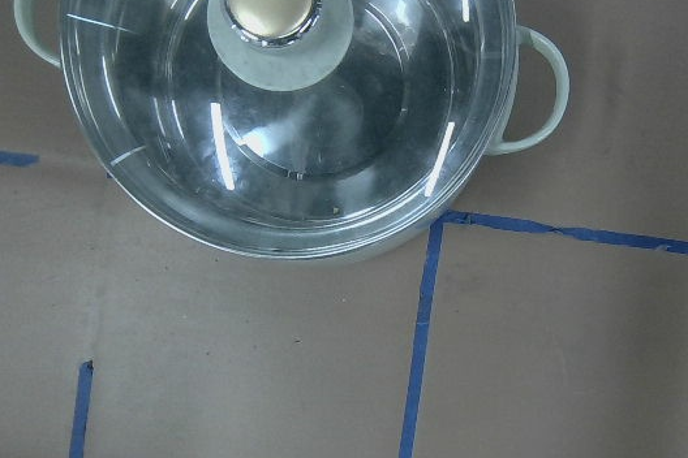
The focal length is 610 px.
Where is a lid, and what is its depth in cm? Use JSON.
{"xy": [293, 104], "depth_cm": 41.7}
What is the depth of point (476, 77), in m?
0.341
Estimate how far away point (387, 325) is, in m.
0.461
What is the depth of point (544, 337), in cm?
46.6
